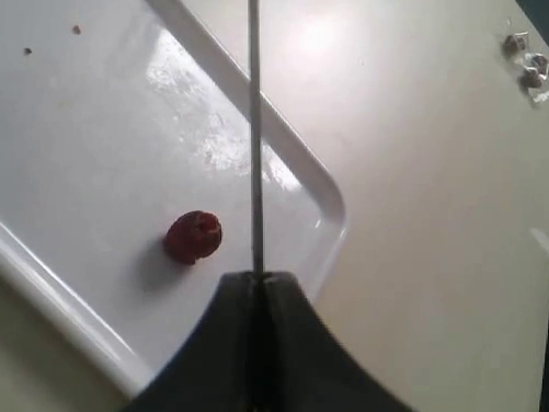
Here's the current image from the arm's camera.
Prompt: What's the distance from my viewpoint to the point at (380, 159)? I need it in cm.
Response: 43.1 centimetres, roughly.

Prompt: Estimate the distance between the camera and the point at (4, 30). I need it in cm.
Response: I'd say 25.4 centimetres.

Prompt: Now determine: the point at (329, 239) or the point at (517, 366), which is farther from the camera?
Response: That would be the point at (517, 366).

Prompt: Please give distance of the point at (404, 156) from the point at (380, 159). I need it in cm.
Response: They're about 3.6 centimetres apart.

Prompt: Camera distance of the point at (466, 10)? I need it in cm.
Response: Depth: 65.7 centimetres.

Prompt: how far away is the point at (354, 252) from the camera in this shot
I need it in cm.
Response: Maybe 37.1 centimetres.

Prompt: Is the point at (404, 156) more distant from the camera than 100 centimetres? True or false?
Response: false

